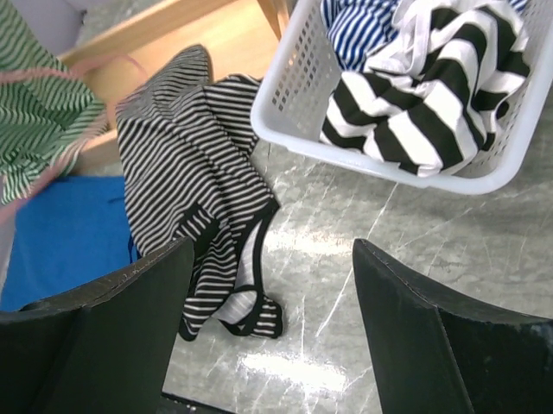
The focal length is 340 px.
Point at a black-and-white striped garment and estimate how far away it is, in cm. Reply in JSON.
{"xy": [425, 103], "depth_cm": 27.9}
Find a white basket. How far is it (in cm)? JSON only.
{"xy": [289, 109], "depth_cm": 41.2}
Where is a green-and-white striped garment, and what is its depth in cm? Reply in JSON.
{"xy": [47, 112], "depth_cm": 61.2}
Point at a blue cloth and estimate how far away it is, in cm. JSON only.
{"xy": [72, 237], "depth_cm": 53.7}
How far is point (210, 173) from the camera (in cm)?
46.3
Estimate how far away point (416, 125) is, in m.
0.280
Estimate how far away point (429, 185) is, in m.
0.292
